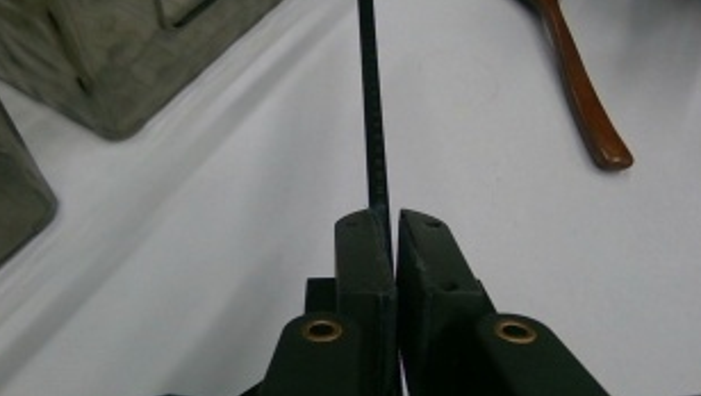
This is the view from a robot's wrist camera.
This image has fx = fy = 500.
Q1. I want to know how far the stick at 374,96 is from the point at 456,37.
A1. ~142 millimetres

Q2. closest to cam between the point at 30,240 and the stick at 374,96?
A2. The stick at 374,96

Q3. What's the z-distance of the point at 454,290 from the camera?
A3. ~78 millimetres

